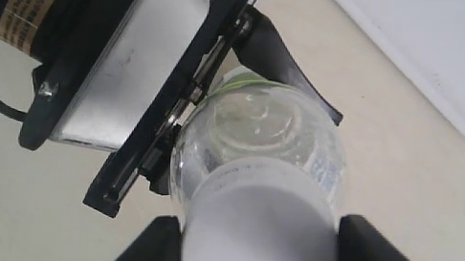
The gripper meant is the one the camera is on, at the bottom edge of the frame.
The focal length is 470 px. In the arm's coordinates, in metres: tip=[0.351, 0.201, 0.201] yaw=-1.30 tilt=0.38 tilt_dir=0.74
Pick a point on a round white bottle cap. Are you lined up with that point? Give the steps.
Round white bottle cap: at (258, 258)
Spot straight below the gripper: (261, 251)
Offset right in the picture ≈ 0.001 m
Offset up in the picture ≈ 0.001 m
Picture right, in the arm's axes = (cos(yaw), sin(yaw)) = (cos(-1.30), sin(-1.30)) = (0.267, -0.964)
Picture up, in the arm's axes = (-sin(yaw), cos(yaw)) = (0.964, 0.267)
Move = offset right · picture right + offset up · picture up = 0.001 · (0.267, -0.964) + 0.001 · (0.964, 0.267) = (0.001, -0.001) m
Target = tip + move = (0.351, 0.201) + (0.001, -0.001) = (0.352, 0.200) m
Distance to move = √(0.001² + (-0.001)²) = 0.001 m
Lined up (within 0.02 m)? 0.001 < 0.02, so yes
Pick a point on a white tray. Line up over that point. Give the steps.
White tray: at (448, 15)
Spot straight below the gripper: (261, 251)
Offset right in the picture ≈ 0.095 m
Offset up in the picture ≈ 0.104 m
Picture right, in the arm's axes = (cos(yaw), sin(yaw)) = (cos(-1.30), sin(-1.30)) = (0.267, -0.964)
Picture up, in the arm's axes = (-sin(yaw), cos(yaw)) = (0.964, 0.267)
Move = offset right · picture right + offset up · picture up = 0.095 · (0.267, -0.964) + 0.104 · (0.964, 0.267) = (0.126, -0.064) m
Target = tip + move = (0.351, 0.201) + (0.126, -0.064) = (0.477, 0.137) m
Distance to move = √(0.126² + (-0.064)²) = 0.141 m
Lined up before the move (within 0.02 m)? 0.141 ≥ 0.02, so no
